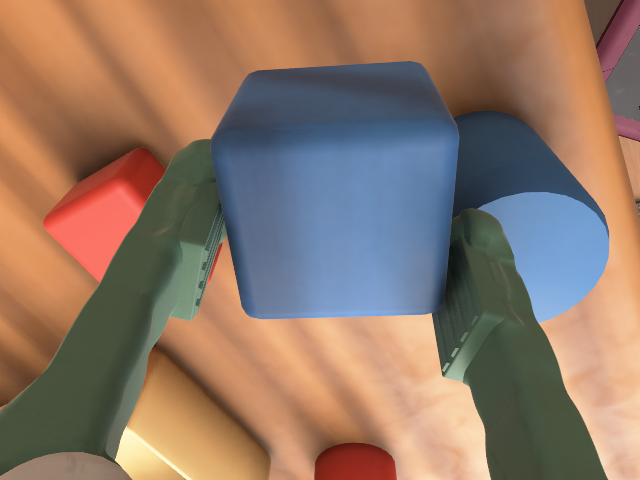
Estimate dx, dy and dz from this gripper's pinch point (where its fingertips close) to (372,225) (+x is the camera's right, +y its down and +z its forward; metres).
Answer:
(0.007, 0.001, -0.032)

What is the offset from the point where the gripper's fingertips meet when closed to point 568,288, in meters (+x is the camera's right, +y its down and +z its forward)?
(0.079, 0.020, 0.031)

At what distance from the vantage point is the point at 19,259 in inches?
9.93

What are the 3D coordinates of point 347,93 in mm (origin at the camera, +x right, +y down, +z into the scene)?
(6, -32, 110)

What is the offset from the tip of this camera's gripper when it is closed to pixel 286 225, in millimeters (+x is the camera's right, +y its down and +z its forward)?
(-12, 1, -31)

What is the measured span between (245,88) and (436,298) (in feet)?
0.221

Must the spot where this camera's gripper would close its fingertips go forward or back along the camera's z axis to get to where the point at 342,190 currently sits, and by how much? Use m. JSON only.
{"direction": "back", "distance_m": 0.036}

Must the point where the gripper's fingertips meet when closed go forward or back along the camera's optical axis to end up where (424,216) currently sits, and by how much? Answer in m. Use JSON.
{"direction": "back", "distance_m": 0.033}

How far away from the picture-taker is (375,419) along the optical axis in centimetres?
31.4

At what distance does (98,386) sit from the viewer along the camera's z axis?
0.067 m

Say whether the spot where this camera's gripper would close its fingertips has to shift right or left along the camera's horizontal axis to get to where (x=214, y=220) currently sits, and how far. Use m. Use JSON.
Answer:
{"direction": "left", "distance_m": 0.027}

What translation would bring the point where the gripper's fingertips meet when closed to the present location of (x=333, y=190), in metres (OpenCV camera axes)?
(-0.002, -0.006, -0.036)

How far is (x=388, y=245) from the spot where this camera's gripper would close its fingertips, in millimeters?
31

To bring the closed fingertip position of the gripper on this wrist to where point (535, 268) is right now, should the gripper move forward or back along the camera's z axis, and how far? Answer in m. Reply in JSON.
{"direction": "forward", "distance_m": 0.026}

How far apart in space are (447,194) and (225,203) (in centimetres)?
4.6

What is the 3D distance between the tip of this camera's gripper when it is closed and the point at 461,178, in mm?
55

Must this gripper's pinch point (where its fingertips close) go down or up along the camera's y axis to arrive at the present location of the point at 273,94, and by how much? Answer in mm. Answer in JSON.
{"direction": "up", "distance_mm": 29}

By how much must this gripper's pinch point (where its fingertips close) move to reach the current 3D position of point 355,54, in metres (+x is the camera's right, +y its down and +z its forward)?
(0.009, -0.067, 0.055)

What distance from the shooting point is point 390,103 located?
0.335 feet

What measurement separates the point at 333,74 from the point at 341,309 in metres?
0.058
